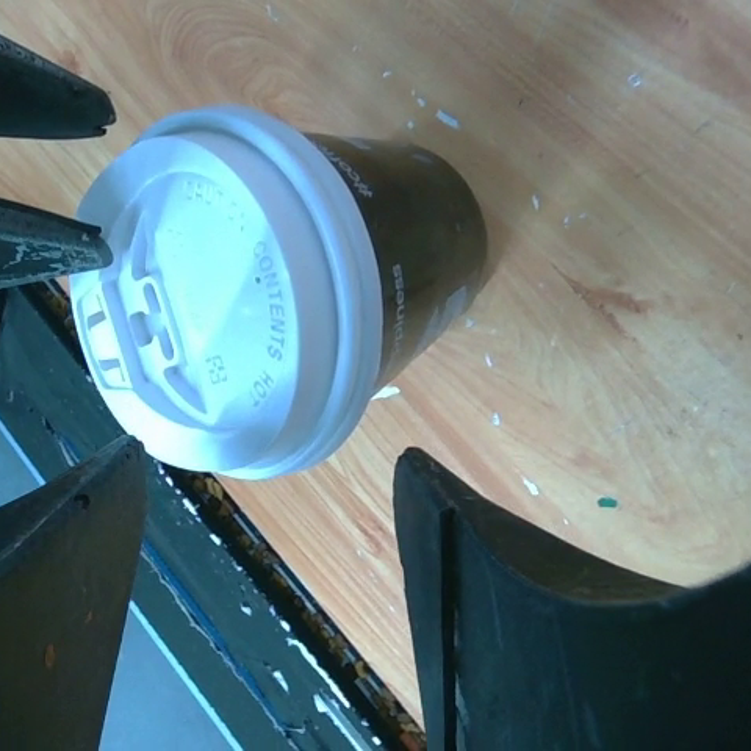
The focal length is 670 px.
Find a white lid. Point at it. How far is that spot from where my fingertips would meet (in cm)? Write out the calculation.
Where the fingertips would meet: pixel (268, 453), depth ≈ 14.9 cm
White lid: pixel (207, 309), depth ≈ 14.9 cm
Forward = object depth − fingertip depth = 14.9 − 14.9 = 0.0 cm
Right of the fingertips ≈ -1.4 cm
Down from the fingertips ≈ -3.2 cm
Distance = √(forward² + right² + down²) = √(0.0² + (-1.4)² + (-3.2)²) = 3.5 cm
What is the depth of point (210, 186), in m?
0.14
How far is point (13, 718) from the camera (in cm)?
8.0
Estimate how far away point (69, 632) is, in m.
0.10
